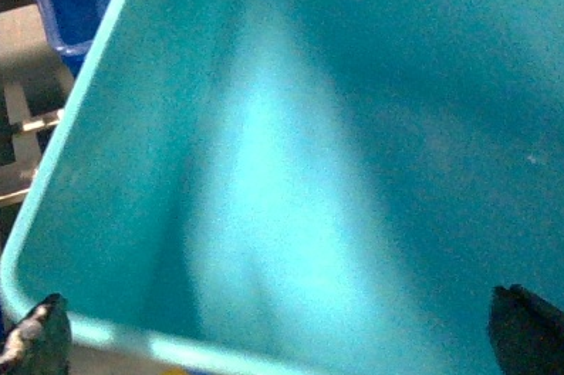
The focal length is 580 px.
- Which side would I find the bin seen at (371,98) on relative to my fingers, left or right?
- Right
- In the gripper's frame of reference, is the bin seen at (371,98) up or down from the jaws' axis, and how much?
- Down 23 millimeters
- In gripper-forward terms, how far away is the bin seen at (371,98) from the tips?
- Around 152 millimeters
